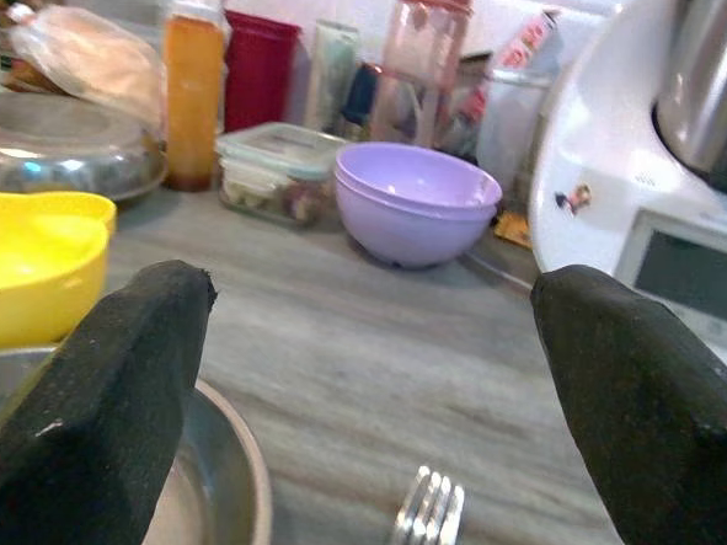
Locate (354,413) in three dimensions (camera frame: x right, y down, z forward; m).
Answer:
(-0.004, 0.071, 0.257)

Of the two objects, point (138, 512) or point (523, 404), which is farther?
point (523, 404)

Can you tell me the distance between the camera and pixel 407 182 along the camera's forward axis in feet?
1.52

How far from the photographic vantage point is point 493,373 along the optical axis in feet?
1.04

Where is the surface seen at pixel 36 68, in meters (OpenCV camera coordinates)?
(-0.304, -0.189, 0.459)

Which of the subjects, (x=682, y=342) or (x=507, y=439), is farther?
(x=507, y=439)

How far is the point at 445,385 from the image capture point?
0.29 metres

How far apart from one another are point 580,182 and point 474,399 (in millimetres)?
210

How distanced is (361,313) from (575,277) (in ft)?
0.85

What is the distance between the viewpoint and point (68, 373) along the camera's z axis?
0.198 ft

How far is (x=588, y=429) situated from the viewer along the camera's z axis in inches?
3.23

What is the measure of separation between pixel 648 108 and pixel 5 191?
1.617ft

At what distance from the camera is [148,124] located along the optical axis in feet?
1.51

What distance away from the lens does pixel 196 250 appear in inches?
14.85

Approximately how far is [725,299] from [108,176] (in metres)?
0.45

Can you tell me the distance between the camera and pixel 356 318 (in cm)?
34.0

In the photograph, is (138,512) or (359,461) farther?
(359,461)

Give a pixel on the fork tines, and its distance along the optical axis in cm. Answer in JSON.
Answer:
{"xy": [428, 516], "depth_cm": 21.2}
